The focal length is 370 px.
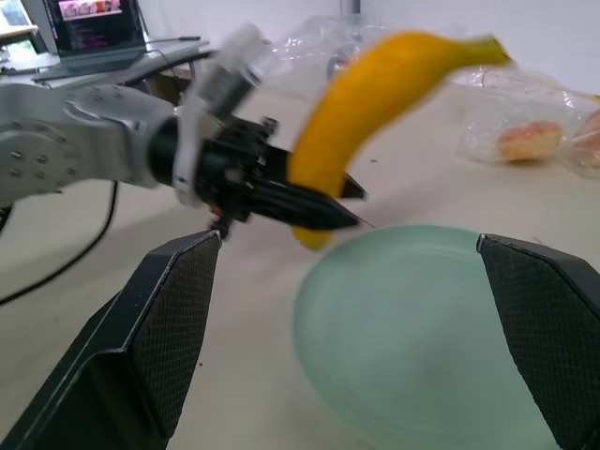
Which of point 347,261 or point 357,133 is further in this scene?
point 347,261

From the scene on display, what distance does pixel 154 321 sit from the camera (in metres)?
0.06

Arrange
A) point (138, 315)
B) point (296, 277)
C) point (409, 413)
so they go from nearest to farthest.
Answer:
1. point (138, 315)
2. point (409, 413)
3. point (296, 277)

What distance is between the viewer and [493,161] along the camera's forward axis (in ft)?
1.39

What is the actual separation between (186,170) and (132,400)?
19.0 cm

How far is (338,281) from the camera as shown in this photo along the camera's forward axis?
0.30 meters

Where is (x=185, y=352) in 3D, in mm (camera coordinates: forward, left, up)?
(76, 23, -26)

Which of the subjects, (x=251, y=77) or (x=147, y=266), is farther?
(x=251, y=77)

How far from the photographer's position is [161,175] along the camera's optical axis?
10.03 inches

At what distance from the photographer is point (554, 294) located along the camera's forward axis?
0.07 m

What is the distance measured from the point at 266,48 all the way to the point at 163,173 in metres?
0.11

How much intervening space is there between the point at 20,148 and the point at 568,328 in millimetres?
274

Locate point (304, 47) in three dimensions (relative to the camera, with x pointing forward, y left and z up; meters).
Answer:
(0.626, -0.015, 0.302)

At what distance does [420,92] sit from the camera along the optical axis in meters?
0.23

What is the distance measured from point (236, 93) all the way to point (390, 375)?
0.654 feet

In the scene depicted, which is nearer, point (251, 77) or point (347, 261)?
point (251, 77)

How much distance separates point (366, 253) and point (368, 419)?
5.62 inches

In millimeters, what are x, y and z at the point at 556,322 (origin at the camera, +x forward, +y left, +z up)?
(70, -50, -19)

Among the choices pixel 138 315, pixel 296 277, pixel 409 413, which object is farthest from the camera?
pixel 296 277

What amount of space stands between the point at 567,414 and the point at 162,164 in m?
0.24

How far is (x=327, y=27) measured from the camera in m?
0.63

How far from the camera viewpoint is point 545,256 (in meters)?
0.08

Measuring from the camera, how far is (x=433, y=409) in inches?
8.37
